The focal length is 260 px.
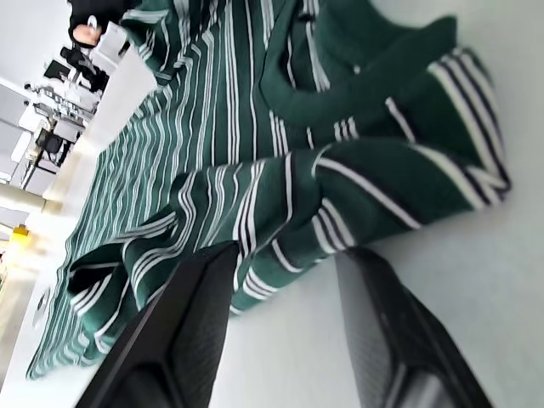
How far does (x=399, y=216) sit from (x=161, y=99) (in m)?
0.308

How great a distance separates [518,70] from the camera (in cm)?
8.5

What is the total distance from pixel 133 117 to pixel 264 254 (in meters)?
0.350

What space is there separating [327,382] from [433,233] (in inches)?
2.55

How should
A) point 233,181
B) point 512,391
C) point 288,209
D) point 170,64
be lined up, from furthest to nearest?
point 170,64, point 233,181, point 288,209, point 512,391

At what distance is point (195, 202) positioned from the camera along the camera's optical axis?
0.551 ft

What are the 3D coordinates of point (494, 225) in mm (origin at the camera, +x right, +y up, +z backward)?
(64, -1, -77)

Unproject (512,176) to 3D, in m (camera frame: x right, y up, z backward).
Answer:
(0.070, 0.014, -0.077)

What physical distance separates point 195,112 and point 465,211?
21.2 cm

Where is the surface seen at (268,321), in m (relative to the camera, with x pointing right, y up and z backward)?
(-0.005, -0.046, -0.119)

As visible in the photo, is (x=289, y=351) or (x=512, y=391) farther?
(x=289, y=351)

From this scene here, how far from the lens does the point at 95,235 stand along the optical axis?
32.1cm

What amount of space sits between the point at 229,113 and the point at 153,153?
13.3 cm

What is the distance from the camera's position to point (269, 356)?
0.114 m

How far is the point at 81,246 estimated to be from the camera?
1.138 feet

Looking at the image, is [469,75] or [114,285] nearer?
[469,75]

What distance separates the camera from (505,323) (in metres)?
0.071

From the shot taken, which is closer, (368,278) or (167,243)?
(368,278)

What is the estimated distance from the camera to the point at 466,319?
0.249 ft

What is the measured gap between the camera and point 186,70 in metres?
0.269

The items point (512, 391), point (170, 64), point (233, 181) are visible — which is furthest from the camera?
point (170, 64)

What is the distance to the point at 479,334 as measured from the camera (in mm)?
73

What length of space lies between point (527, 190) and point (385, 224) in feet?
0.133
